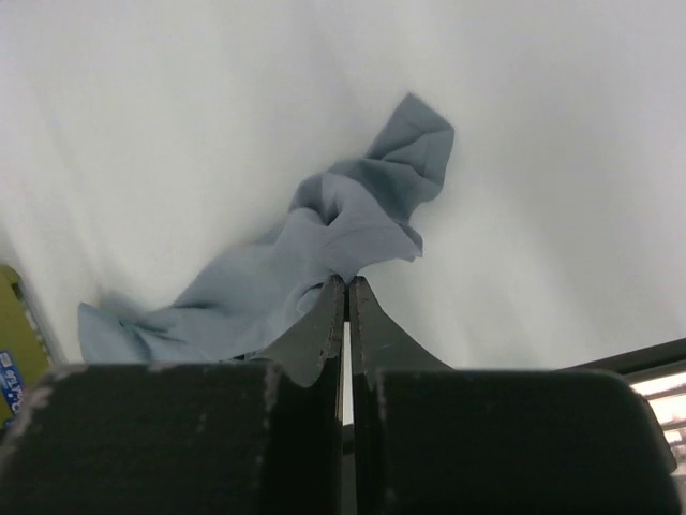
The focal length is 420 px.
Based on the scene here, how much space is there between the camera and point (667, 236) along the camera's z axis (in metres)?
0.352

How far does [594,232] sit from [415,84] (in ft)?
0.674

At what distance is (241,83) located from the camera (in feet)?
1.333

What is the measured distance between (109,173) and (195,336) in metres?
0.215

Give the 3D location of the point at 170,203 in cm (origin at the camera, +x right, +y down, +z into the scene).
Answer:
(-19.0, -6.1, 44.7)

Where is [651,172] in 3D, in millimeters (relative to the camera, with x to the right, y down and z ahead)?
(249, -72, 341)

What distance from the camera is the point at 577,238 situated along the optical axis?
1.227 ft

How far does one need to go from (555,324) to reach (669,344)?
8.8cm

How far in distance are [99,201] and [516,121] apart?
0.448 metres

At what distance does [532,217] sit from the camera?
379mm

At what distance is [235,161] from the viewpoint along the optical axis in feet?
1.376

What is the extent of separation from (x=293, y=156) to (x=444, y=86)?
0.497ft

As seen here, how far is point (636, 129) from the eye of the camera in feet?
1.098

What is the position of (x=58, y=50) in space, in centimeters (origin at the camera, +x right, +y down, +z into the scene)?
(-32.0, -23.1, 45.9)

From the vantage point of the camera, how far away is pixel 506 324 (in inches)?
15.88

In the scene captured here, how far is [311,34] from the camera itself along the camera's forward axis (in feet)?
1.250

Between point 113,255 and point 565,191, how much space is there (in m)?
0.480

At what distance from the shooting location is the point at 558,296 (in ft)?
1.275
